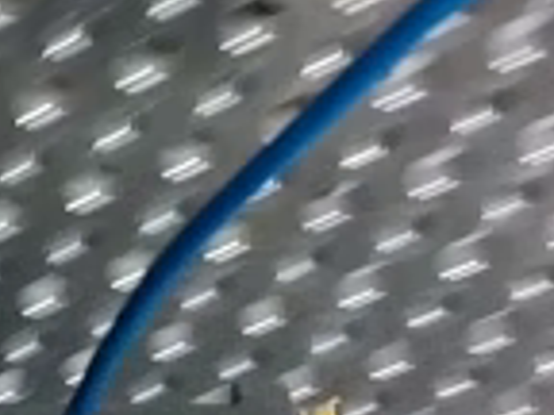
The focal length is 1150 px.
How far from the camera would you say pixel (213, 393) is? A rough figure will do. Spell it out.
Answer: two hundred forty-six millimetres
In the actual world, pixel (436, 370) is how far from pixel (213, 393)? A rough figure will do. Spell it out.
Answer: forty-six millimetres
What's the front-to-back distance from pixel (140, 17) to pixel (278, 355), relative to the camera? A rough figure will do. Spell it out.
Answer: forty-one millimetres
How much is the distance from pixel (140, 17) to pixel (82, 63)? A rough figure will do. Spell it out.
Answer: thirteen millimetres
